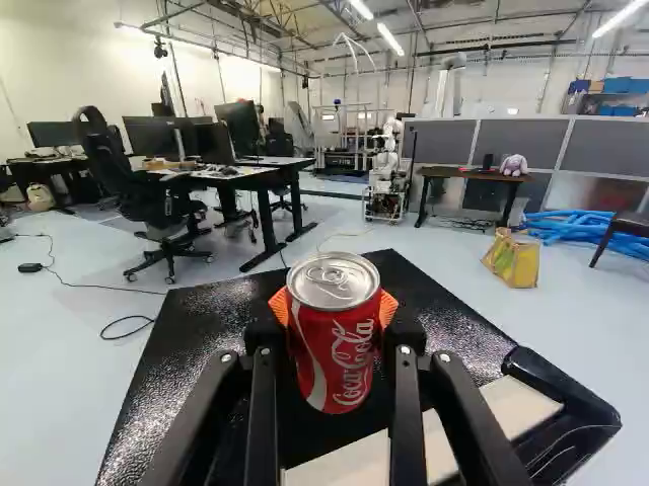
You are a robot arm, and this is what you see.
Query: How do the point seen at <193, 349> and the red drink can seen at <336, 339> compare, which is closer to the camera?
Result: the red drink can
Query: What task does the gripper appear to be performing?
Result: The gripper appears to be grasping a drink can above a black surface.
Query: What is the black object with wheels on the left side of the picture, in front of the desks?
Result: An office chair.
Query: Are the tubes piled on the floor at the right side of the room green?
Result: No, they are blue.
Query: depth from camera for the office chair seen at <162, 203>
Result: 1.69 m
